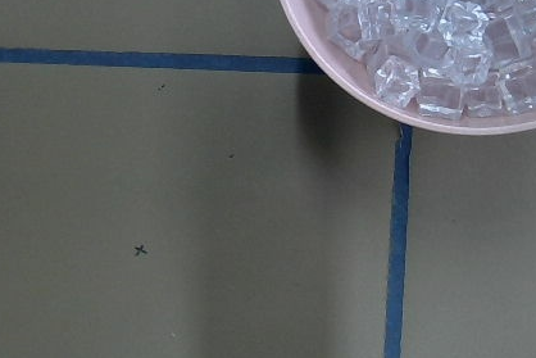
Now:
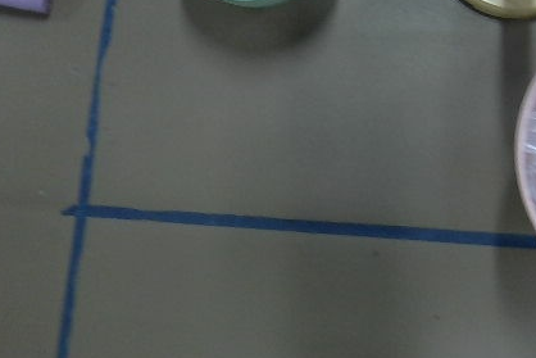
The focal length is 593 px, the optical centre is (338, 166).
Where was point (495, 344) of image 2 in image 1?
[294, 183]
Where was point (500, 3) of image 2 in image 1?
out of view
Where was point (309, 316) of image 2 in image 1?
[87, 159]
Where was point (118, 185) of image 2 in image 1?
out of view
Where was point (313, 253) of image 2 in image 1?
[91, 87]
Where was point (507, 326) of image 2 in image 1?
[307, 162]
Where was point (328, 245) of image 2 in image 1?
[109, 78]
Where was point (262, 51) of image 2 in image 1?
out of view
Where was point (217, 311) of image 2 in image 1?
out of view
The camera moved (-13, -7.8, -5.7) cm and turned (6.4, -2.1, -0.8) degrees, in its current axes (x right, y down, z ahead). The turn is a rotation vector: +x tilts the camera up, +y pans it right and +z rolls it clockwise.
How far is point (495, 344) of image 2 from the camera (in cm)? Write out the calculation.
In image 1: (294, 183)
Lens distortion: small
Corrected for the turn = (294, 183) rotated by (-6.4, 2.1, 0.8) degrees = (315, 249)
Shift in x = 315 − 495 = -180 px
Pixels from centre = 315 − 338 = -23 px
Depth = (focal length × move right − pixels from centre × move ahead) ÷ shift = (593 × (-13) − (-23) × (-5.7)) ÷ (-180) = (-7709 − 131.1) ÷ (-180) = -7840.1 ÷ (-180) = 43.6 cm
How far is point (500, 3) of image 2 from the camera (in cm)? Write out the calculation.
In image 1: out of view, so can't triangulate
Depth ≈ 46.3 cm
